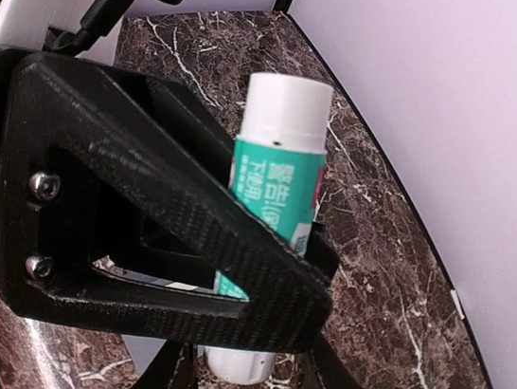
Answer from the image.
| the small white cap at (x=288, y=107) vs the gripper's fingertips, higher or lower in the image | higher |
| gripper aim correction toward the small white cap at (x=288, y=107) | 0.008 m right and 0.070 m up |
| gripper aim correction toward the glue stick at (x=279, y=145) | 0.007 m right and 0.063 m up |
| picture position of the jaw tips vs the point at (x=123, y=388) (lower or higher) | higher |
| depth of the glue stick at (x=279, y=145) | 0.064 m |
